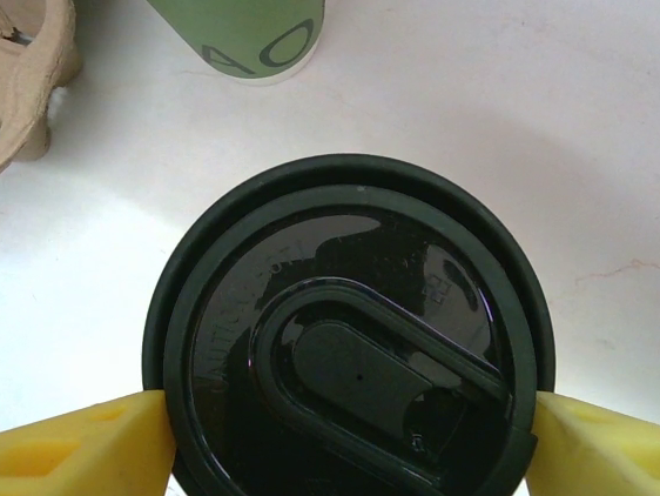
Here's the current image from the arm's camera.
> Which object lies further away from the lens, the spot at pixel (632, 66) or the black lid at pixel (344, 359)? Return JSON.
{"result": "spot at pixel (632, 66)"}
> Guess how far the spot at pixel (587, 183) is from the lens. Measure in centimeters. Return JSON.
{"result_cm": 21.3}
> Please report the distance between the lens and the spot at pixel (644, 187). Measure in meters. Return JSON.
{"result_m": 0.212}
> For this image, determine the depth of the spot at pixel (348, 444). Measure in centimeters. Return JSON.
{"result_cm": 8.4}
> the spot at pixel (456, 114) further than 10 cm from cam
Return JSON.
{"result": true}
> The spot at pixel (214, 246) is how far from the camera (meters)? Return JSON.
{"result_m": 0.095}
